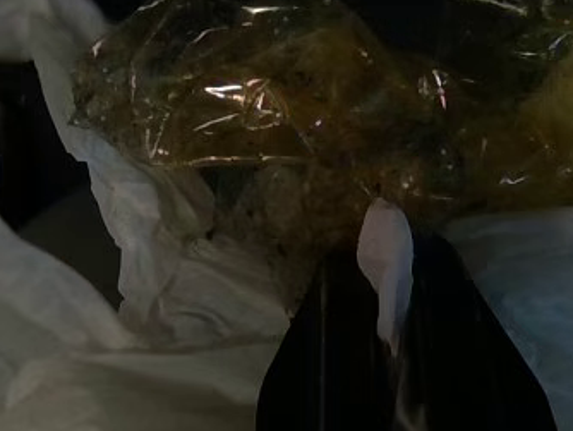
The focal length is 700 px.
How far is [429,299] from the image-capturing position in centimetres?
8.4

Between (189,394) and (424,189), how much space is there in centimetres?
4.7

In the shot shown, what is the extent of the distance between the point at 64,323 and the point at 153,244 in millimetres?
19

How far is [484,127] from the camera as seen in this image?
11.1 cm

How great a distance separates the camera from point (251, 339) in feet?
0.35

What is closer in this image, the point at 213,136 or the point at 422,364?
the point at 422,364

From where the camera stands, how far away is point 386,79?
101 millimetres

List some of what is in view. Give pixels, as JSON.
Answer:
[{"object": "crumpled clear plastic wrapper", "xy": [290, 103]}]

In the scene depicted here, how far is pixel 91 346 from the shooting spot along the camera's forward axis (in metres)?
0.11

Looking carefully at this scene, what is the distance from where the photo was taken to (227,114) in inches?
4.29

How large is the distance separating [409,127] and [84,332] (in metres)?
0.06

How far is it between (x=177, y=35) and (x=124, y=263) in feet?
0.12

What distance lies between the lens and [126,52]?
4.36 inches

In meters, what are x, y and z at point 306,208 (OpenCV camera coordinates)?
(0.003, -0.001, 0.110)

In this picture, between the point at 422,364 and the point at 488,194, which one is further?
the point at 488,194

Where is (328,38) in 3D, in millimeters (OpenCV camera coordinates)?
(6, -26, 101)

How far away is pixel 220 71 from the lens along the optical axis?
0.347 ft
